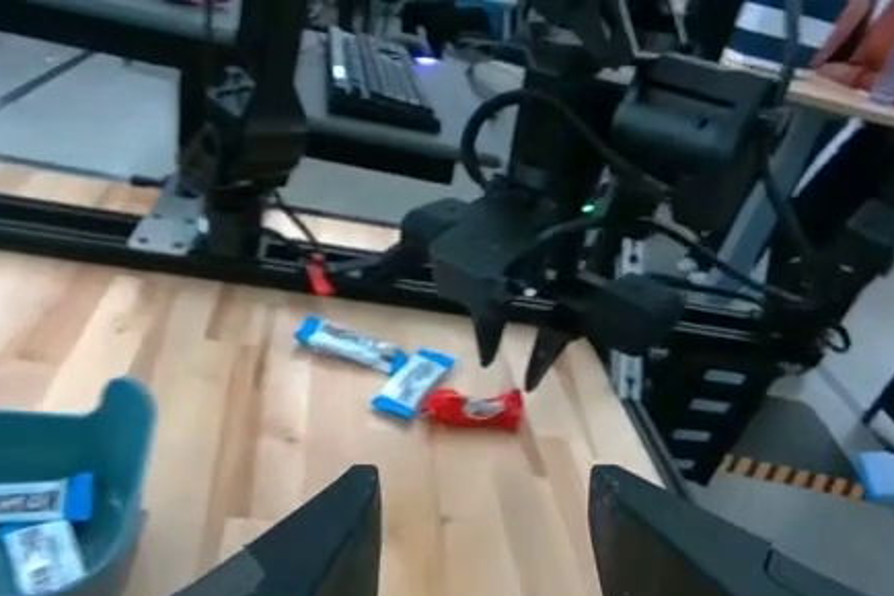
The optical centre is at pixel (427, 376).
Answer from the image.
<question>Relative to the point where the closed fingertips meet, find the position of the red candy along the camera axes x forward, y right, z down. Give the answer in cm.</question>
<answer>(39.5, 1.1, 0.7)</answer>
